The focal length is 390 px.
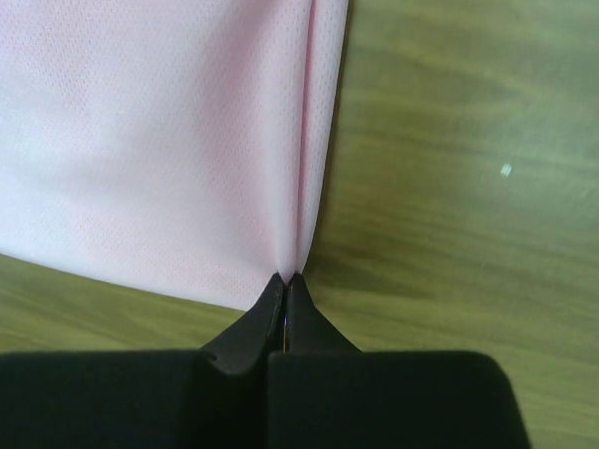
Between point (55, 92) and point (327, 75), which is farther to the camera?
point (55, 92)

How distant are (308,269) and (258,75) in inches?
2.86

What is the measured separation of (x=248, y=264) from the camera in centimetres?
15.4

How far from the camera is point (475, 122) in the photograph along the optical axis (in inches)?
4.02

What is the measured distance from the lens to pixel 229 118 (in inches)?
4.74

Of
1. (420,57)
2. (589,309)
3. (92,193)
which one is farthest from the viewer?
(92,193)

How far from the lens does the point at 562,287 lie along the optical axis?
12.2 cm

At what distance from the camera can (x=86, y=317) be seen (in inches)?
8.66

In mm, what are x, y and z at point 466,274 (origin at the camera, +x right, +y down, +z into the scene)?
(56, 17, 130)

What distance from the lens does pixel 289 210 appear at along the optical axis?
0.427 ft

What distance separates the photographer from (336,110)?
0.111m

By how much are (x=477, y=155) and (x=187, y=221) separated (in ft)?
0.334

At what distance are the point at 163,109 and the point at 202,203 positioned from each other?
0.115 ft

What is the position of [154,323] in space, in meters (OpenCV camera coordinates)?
(-0.075, 0.051, 0.203)

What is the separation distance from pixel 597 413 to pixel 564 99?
0.130 m

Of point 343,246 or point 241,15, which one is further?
point 343,246

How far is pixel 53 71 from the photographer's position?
12.5 cm

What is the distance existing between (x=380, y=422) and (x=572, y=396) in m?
0.163

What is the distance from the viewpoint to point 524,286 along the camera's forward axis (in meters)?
0.126

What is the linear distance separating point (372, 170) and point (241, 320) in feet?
0.190

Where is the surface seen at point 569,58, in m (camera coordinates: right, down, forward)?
(0.062, -0.038, 0.088)

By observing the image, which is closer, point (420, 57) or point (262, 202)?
point (420, 57)

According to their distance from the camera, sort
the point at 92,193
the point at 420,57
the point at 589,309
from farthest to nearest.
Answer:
the point at 92,193 > the point at 589,309 > the point at 420,57
